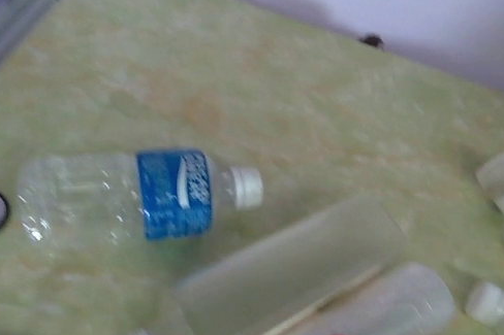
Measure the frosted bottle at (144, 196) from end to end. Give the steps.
Physical size ≈ 15.9 cm
Edge pixels: (19, 204), (262, 190)
Apparent size = √((262 − 19)² + (204 − 190)²) = 243 px
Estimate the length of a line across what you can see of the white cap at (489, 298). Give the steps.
Physical size ≈ 3.1 cm
Edge pixels: (479, 322), (495, 286)
Apparent size = √((495 − 479)² + (322 − 286)²) = 39 px
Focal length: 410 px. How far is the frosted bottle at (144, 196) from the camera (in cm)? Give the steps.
Depth = focal length × physical size ÷ apparent size = 410 × 15.9 ÷ 243 = 26.8 cm
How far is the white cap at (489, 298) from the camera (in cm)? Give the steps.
Depth = focal length × physical size ÷ apparent size = 410 × 3.1 ÷ 39 = 32.6 cm
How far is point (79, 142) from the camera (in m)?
0.338
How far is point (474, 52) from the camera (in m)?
0.499
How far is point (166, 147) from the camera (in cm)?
35.5
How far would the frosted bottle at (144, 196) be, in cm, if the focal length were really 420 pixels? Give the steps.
Depth = focal length × physical size ÷ apparent size = 420 × 15.9 ÷ 243 = 27.5 cm
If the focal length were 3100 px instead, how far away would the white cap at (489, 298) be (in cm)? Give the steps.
Depth = focal length × physical size ÷ apparent size = 3100 × 3.1 ÷ 39 = 246.4 cm
